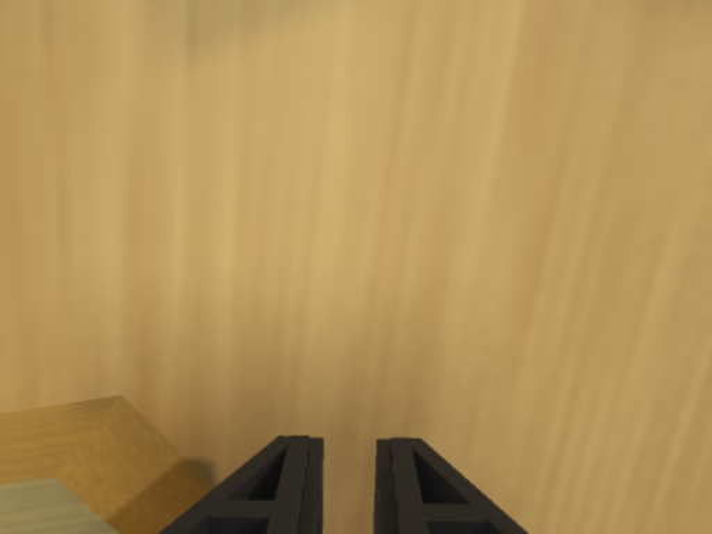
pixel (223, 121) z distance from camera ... 7.7 cm
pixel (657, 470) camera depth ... 9.2 cm
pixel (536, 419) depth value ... 8.9 cm
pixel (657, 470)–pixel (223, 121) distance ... 8.7 cm
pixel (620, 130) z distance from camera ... 7.7 cm
